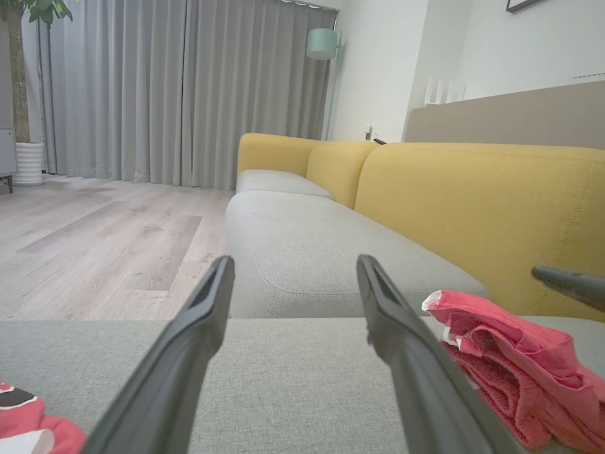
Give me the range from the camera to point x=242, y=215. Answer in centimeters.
around 110 centimetres
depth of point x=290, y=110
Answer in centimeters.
around 358 centimetres
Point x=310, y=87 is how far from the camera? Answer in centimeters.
around 357 centimetres
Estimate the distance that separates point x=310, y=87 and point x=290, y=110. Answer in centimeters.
around 34 centimetres
